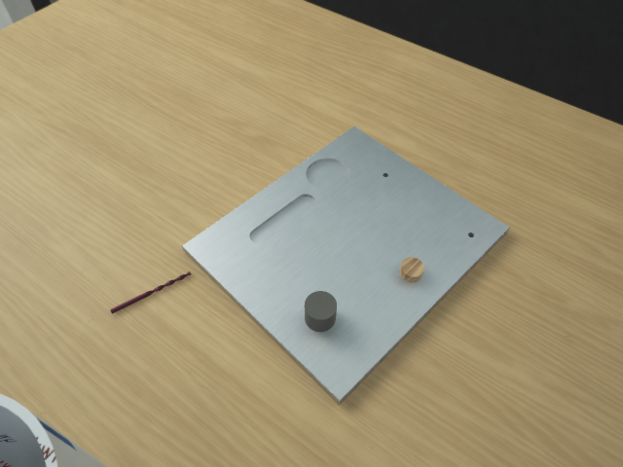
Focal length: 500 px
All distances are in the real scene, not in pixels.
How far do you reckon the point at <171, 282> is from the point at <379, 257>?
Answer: About 16 cm
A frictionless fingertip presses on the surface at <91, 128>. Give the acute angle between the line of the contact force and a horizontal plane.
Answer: About 90°
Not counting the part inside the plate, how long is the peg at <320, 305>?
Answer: About 2 cm
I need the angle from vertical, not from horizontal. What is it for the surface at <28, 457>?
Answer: About 0°
